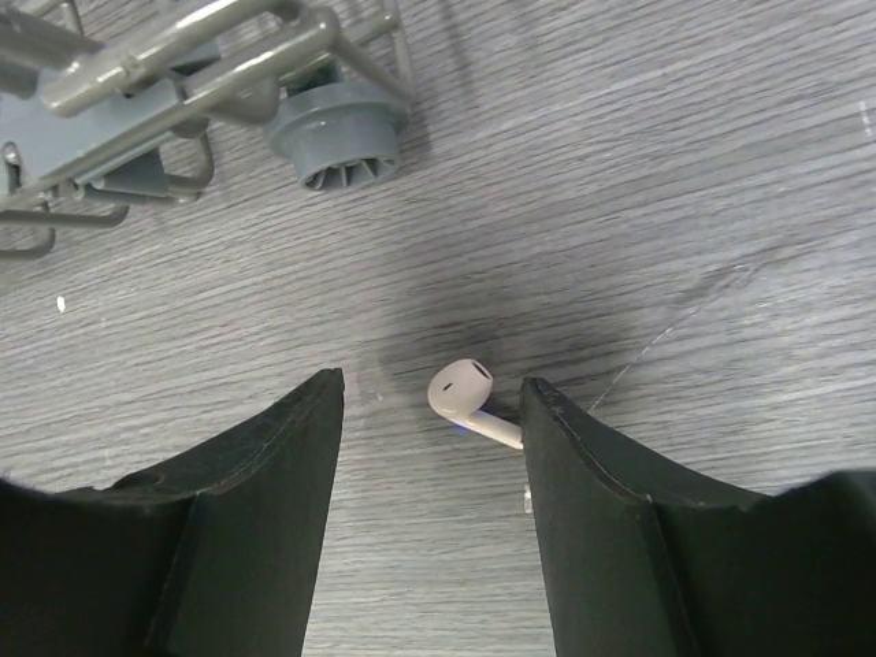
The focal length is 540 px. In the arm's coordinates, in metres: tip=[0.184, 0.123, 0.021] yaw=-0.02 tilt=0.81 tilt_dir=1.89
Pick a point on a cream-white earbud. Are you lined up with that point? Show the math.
Cream-white earbud: at (460, 389)
Going straight down, the gripper lands at: (432, 390)
Gap right in the picture: about 0.008 m
Gap up in the picture: about 0.001 m
Picture right, in the arm's axes = (cos(yaw), sin(yaw)) = (cos(-0.02), sin(-0.02)) = (1.000, -0.020)
Picture up, in the arm's axes = (-sin(yaw), cos(yaw)) = (0.020, 1.000)
Move = gap right * picture right + gap up * picture up = 0.008 * (1.000, -0.020) + 0.001 * (0.020, 1.000) = (0.008, 0.001) m
Target = tip + move = (0.184, 0.123) + (0.008, 0.001) = (0.192, 0.124) m
Length of the move = sqrt(0.008^2 + 0.001^2) = 0.008 m
Lined up (within 0.02 m)? 0.008 < 0.02, so yes
